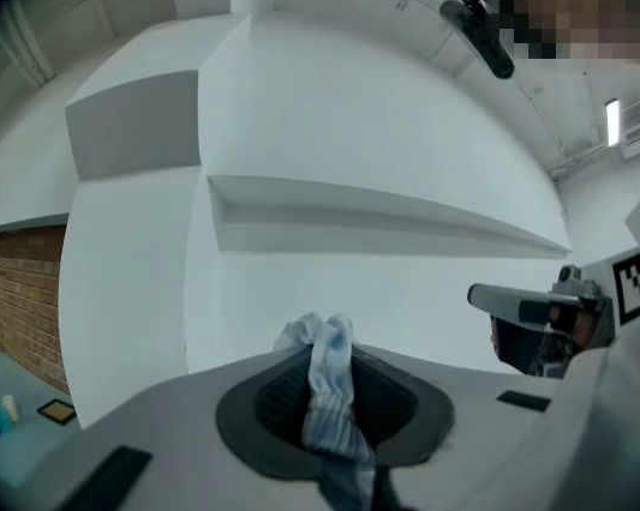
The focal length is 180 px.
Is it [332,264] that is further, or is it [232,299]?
[332,264]

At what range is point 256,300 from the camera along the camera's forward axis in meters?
0.476

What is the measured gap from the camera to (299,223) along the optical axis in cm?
54.6

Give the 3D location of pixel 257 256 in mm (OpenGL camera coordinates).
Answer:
(-176, -1, -499)

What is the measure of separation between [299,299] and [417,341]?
0.456 meters

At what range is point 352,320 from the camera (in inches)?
20.87

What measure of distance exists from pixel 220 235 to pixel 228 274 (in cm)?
10.9

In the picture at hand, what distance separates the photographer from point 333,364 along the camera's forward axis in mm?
88

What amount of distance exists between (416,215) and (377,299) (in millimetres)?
346

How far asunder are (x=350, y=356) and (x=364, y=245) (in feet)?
1.713

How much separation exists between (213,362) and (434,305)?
74.5 cm

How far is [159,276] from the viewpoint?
269 millimetres

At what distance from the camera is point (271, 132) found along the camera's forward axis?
411 millimetres

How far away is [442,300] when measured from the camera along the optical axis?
0.634 metres

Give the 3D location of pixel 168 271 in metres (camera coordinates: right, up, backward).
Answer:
(-0.273, -0.028, -0.275)

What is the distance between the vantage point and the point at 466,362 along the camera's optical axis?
0.618m

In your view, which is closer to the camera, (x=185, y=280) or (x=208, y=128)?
(x=185, y=280)

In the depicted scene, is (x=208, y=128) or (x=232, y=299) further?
(x=232, y=299)

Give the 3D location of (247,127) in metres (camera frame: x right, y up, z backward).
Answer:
(-0.186, 0.329, -0.397)

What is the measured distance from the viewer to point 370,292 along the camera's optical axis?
562 mm

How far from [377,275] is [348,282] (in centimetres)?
10.7

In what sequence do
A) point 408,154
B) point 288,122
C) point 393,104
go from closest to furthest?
1. point 288,122
2. point 408,154
3. point 393,104

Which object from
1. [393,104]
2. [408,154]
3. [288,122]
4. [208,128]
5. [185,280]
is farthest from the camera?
[393,104]
